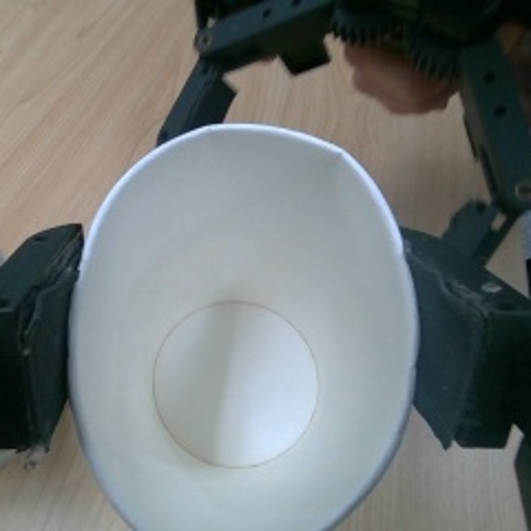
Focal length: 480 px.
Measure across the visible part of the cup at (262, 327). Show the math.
Physical span ≈ 6.3 cm
Endpoints: (71, 327), (417, 327)
Apparent span = 417 - 71 = 346 px
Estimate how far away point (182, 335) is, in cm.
14.1
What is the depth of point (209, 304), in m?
0.14
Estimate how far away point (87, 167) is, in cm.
30.5
